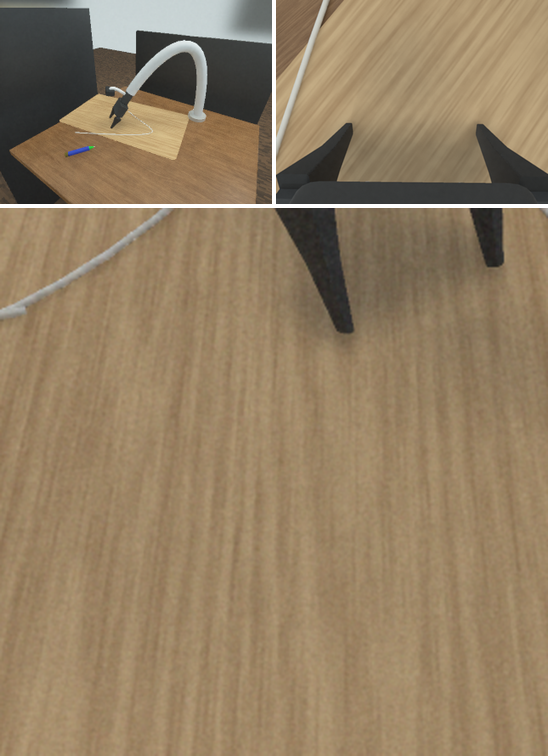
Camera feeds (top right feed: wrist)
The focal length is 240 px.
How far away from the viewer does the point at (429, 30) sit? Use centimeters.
17.3

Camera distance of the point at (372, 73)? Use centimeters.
16.8

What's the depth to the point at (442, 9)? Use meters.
0.175

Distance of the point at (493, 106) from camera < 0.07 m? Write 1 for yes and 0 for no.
0

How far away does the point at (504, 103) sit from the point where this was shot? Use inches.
6.5

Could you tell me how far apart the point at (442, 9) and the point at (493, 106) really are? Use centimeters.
7.9

